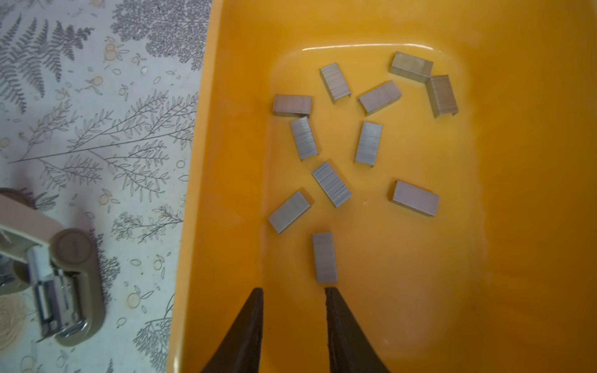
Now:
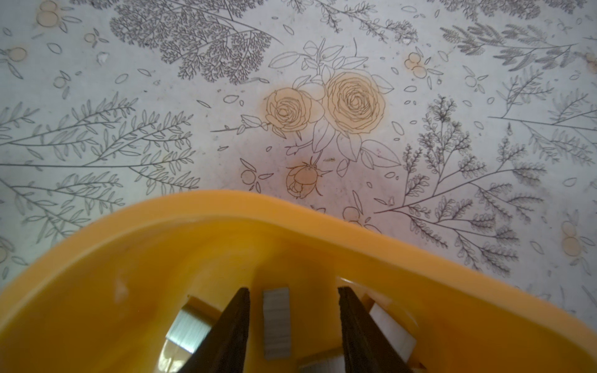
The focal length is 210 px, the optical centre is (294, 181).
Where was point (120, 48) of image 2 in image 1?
[153, 61]
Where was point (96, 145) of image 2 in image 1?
[147, 125]
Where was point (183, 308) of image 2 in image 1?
moved
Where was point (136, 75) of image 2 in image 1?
[165, 76]
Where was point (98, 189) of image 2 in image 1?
[152, 151]
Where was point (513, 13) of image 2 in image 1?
out of view
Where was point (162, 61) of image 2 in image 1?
[180, 62]
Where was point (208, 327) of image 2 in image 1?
moved
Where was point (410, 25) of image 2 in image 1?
out of view
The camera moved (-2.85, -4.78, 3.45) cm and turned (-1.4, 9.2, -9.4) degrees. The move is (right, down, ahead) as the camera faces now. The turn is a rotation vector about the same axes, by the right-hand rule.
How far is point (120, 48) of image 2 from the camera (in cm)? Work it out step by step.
In image 1: (153, 61)
Lens distortion: small, but non-square pixels can throw off triangulation
Depth by eye ≈ 11.8 cm
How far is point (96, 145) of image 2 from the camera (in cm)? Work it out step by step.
In image 1: (147, 125)
Lens distortion: small
Corrected for the turn = (147, 125) rotated by (1.4, -9.2, 9.4) degrees = (102, 81)
Parallax in y = 81 - 145 = -64 px
Pixels from centre = 81 - 181 = -100 px
Depth = (focal length × move down - pixels from centre × move ahead) / parallax = (210 × (-4.78) - (-100) × 3.45) / (-64) = (-1003.8 - (-345)) / (-64) = -658.8 / (-64) = 10.3 cm
